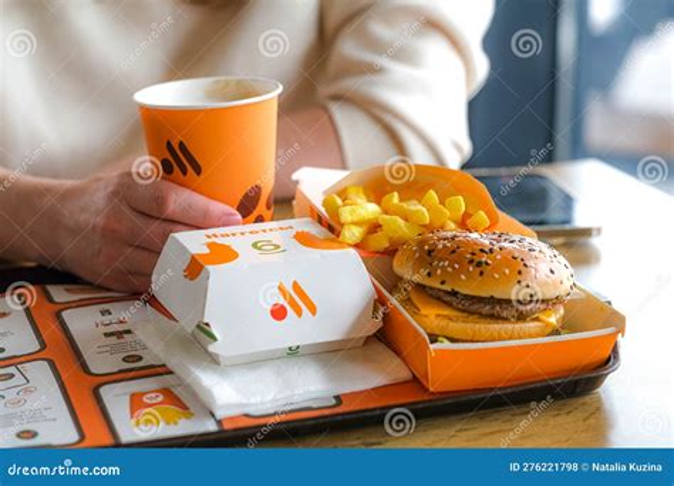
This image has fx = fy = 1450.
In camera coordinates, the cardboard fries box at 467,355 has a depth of 74.5 cm.
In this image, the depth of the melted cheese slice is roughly 78.0 cm.
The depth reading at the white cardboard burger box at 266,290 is 78.1 cm.
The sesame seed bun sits 78.3 cm from the camera.
